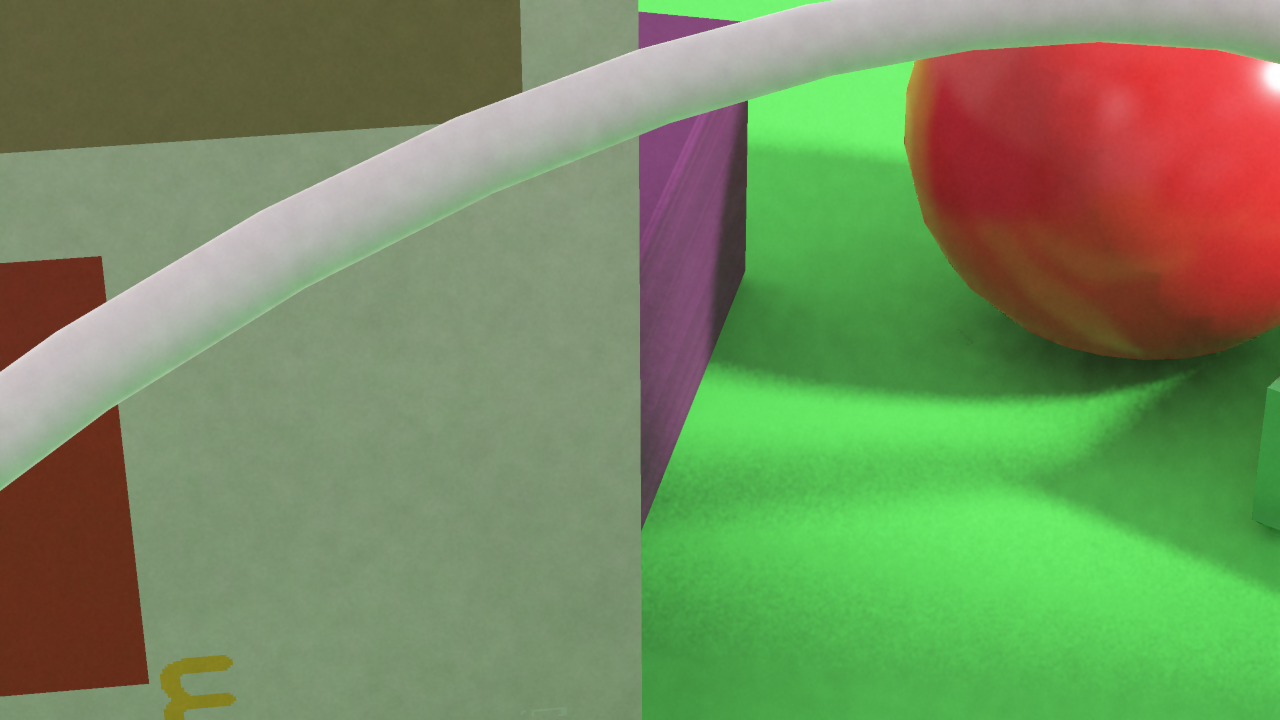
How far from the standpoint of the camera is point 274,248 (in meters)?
0.280

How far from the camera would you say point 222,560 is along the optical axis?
1.277 feet

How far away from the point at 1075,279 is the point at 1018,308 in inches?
0.68

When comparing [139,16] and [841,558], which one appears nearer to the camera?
[139,16]

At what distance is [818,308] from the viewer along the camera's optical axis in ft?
1.778

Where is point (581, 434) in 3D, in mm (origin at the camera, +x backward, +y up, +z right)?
(-386, -9, -7)

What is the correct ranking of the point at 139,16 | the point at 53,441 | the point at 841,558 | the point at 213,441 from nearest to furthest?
the point at 53,441 < the point at 139,16 < the point at 213,441 < the point at 841,558

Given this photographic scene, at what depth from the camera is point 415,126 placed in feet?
1.183

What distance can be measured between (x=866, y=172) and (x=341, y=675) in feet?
0.701

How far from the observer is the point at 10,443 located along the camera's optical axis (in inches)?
10.30

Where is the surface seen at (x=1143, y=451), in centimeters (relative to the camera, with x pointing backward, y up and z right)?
(-50.4, -1.5, 8.2)

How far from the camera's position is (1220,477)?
497 mm

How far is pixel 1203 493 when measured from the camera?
494 mm

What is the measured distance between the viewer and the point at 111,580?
1.274 ft

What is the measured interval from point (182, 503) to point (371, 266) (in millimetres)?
40

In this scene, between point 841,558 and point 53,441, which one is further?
point 841,558

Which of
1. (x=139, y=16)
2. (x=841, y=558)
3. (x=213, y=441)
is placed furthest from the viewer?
(x=841, y=558)

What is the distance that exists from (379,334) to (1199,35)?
104mm

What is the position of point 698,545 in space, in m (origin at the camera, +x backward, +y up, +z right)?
(-0.482, -0.029, 0.009)

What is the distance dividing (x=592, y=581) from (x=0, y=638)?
75mm

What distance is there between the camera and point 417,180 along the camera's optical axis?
290 mm

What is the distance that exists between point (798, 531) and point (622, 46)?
0.472ft
